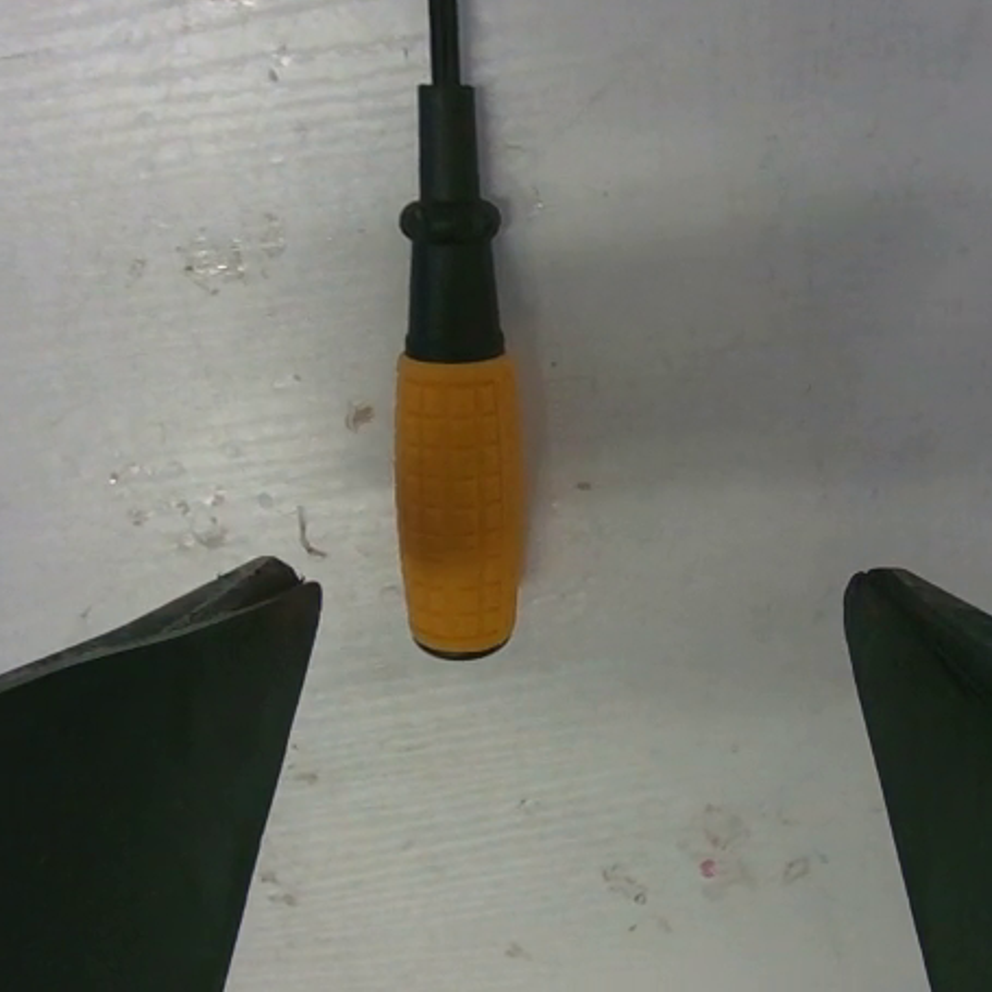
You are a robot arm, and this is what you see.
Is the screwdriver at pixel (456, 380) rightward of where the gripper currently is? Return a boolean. false
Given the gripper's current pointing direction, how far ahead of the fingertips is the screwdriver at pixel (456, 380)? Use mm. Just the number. 27
